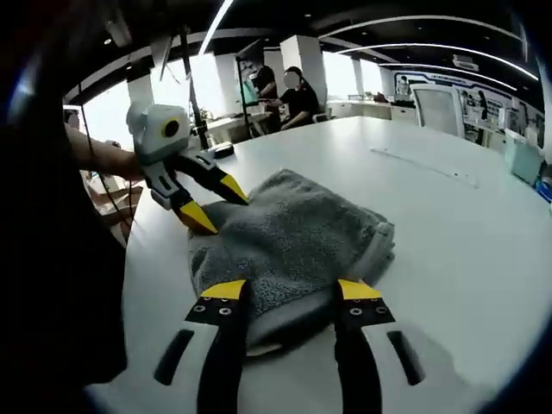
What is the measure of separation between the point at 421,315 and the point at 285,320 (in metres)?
0.11

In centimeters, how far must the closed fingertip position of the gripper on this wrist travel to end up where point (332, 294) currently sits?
3.0

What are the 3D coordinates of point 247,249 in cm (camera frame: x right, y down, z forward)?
(-3.3, 4.2, 14.9)

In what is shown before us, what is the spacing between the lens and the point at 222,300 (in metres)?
0.08

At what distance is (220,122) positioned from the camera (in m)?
2.27

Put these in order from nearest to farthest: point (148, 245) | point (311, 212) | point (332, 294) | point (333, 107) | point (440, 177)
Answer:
point (332, 294) → point (311, 212) → point (148, 245) → point (440, 177) → point (333, 107)

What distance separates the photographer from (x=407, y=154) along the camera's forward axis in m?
0.37

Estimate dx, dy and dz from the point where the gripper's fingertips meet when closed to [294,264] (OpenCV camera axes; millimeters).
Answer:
(-5, -9, 0)

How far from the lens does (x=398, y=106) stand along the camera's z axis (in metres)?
2.02

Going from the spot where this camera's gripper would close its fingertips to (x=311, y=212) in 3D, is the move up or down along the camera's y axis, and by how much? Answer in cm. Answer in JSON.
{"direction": "up", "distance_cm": 4.4}

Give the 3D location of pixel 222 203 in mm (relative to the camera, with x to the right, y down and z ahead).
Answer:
(-80, 4, 223)

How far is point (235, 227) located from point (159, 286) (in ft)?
0.38

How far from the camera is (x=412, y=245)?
0.501 feet

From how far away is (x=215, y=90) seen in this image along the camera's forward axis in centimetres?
342.6

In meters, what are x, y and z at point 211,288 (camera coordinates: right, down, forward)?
(-0.045, 0.053, 0.095)

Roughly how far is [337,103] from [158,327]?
138.04 inches

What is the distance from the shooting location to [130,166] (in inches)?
7.92

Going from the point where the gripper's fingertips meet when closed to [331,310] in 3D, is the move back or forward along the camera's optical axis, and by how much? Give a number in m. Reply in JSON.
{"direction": "back", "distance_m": 0.025}

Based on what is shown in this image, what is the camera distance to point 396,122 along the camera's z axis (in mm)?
767

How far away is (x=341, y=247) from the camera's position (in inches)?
5.28

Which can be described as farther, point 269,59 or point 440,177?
point 269,59

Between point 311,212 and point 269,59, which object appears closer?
point 311,212

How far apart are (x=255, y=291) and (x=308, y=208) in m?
0.09

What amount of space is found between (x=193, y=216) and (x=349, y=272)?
16.0cm

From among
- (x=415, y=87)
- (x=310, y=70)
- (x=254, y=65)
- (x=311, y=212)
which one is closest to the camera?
(x=311, y=212)

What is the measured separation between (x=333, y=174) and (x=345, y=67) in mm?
5741
